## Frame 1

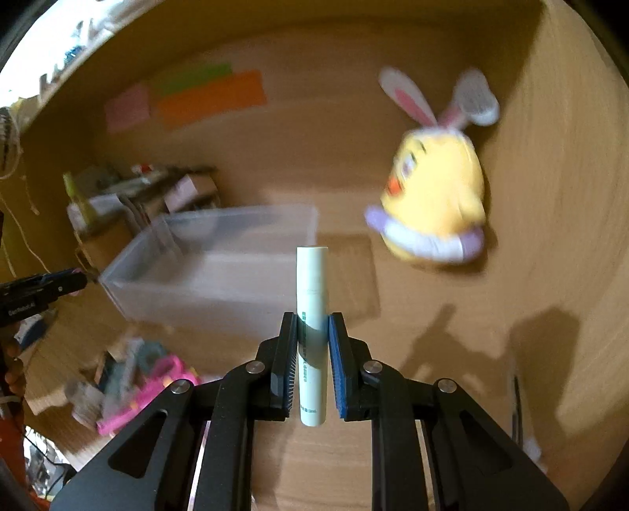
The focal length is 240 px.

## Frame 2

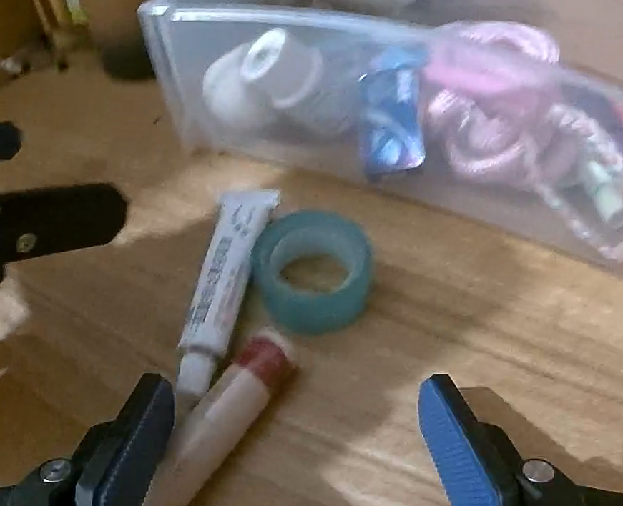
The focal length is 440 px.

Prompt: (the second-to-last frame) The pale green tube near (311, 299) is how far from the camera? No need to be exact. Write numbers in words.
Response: One hundred thirteen millimetres

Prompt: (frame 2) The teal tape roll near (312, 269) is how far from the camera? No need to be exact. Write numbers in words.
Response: One hundred fifty-six millimetres

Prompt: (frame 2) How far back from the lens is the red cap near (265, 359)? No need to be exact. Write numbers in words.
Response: One hundred twenty millimetres

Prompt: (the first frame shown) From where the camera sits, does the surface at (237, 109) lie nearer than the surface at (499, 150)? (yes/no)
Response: No

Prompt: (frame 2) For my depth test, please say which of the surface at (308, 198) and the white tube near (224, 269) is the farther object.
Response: The surface at (308, 198)

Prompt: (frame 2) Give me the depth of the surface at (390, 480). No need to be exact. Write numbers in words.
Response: One hundred nine millimetres

